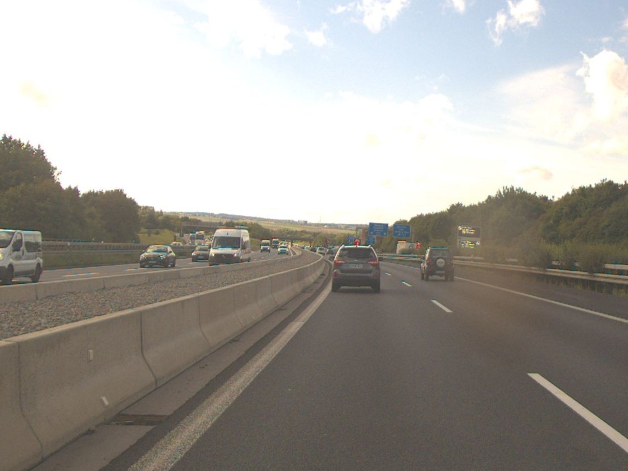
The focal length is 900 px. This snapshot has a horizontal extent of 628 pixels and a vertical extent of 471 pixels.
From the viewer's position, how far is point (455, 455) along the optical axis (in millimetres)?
6783

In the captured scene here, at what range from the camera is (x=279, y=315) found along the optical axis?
21.8m

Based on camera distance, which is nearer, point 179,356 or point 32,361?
point 32,361

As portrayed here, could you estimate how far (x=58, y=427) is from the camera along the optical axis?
7197mm

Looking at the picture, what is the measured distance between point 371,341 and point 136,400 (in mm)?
6770

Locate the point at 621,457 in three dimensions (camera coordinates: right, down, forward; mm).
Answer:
(2343, 1623, 6707)

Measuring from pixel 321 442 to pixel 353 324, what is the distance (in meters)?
11.6

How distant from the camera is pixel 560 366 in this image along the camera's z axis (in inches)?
471

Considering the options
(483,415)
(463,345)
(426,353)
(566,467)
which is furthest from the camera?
(463,345)

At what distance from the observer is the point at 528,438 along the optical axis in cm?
744

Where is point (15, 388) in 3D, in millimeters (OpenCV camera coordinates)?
(-2126, 1043, 6664)

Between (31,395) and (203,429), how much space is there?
60.2 inches

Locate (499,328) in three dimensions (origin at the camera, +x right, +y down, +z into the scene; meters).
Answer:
(3.79, 1.82, 18.18)

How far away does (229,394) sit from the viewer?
9.76 m

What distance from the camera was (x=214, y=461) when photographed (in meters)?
6.63

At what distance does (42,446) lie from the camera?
6770 millimetres

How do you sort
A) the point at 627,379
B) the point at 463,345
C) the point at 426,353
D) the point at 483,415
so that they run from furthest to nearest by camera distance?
the point at 463,345 → the point at 426,353 → the point at 627,379 → the point at 483,415

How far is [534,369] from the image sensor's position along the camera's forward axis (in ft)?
38.5

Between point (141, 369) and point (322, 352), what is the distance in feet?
14.3

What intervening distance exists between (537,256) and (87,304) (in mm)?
38902

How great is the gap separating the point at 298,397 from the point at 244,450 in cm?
257

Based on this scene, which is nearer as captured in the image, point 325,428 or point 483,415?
point 325,428

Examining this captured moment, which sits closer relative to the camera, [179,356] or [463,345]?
[179,356]
